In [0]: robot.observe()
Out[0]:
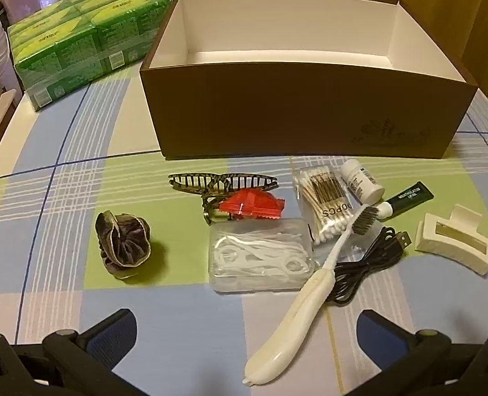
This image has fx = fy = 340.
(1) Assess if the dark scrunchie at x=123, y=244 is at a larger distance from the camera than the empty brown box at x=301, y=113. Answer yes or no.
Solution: No
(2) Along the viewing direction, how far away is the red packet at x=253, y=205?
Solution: 282 millimetres
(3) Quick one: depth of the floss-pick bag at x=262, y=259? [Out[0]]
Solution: 270 millimetres
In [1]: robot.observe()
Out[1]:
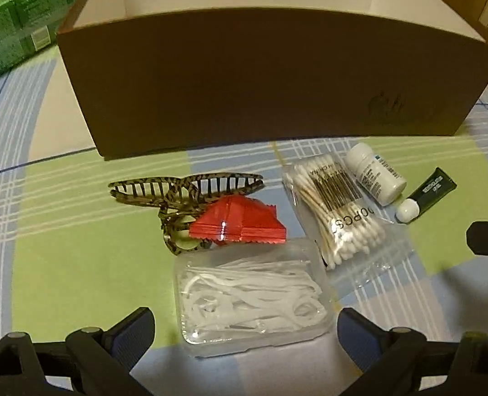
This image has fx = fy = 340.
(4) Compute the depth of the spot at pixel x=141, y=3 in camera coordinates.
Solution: 361 millimetres
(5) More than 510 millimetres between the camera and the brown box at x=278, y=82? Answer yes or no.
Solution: No
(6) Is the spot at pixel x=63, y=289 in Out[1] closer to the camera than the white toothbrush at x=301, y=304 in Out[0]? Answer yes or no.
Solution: Yes
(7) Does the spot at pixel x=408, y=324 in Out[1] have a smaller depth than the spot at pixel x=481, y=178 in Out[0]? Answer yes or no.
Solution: Yes
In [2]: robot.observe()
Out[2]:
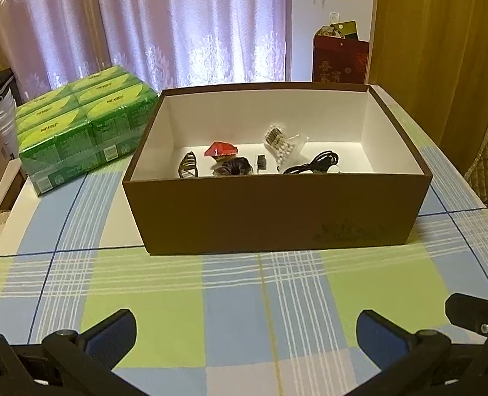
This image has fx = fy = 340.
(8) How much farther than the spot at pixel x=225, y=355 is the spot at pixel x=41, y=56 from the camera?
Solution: 832 millimetres
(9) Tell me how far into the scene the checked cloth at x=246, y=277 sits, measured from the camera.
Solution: 389 millimetres
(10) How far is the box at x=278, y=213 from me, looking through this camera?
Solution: 360 millimetres
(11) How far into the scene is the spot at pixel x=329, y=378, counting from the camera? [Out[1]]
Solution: 171 millimetres
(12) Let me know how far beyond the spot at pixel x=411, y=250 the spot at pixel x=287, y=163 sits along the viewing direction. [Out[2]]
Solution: 119 millimetres
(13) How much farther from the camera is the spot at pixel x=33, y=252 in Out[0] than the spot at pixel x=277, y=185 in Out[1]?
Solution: 43 millimetres
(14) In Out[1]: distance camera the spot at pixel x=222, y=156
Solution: 263 millimetres
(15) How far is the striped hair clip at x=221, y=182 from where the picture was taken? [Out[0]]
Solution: 334 millimetres
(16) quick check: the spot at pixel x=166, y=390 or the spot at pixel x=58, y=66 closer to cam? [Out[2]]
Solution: The spot at pixel x=166, y=390
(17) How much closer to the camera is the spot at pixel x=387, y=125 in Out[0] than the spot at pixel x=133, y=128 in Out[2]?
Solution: 257 millimetres
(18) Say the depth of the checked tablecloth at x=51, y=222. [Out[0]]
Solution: 322 millimetres
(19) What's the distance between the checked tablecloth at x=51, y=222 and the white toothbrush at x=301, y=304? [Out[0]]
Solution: 268 millimetres
